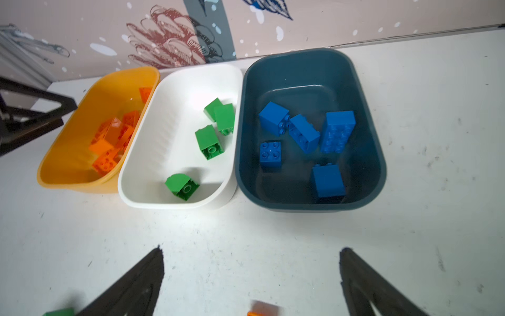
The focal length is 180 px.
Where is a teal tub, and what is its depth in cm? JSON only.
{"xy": [300, 62], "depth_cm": 30.3}
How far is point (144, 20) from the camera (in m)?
0.42
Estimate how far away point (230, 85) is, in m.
0.34
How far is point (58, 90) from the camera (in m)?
0.52
